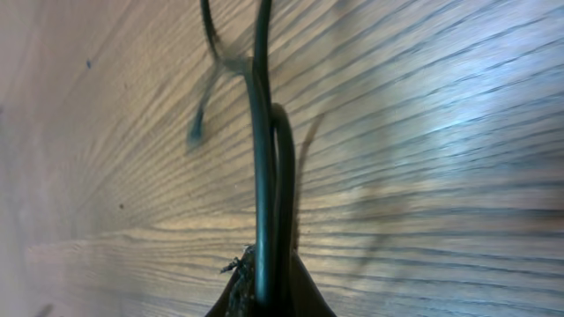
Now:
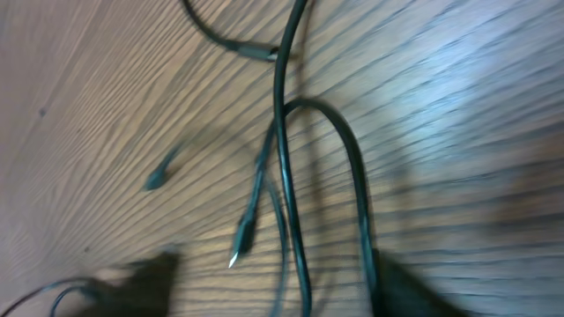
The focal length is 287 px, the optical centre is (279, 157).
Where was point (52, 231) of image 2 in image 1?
[88, 183]
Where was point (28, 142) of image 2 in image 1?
[72, 93]
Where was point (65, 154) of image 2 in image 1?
[109, 108]
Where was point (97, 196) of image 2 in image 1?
[138, 154]
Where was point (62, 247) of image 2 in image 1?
[96, 201]
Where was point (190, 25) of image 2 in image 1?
out of view
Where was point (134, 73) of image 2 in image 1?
[195, 28]
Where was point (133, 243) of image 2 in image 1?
[172, 205]
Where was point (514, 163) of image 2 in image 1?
out of view
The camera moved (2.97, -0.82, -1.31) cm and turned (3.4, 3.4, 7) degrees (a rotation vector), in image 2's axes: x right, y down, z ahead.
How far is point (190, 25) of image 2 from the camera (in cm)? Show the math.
In image 1: out of view, so can't triangulate
Depth: about 18.4 cm
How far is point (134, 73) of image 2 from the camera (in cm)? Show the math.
In image 1: (195, 28)
Lens distortion: small
With the camera's turn undone = (195, 28) rotated by (-3.4, -3.4, -7) degrees = (164, 58)
Shift in x = 164 - 134 = 30 px
Pixels from centre = 164 - 279 = -115 px
Depth = (focal length * move right - pixels from centre * move ahead) / shift = (287 * 2.97 - (-115) * (-1.31)) / 30 = (852.39 - 150.65) / 30 = 701.74 / 30 = 23.4 cm
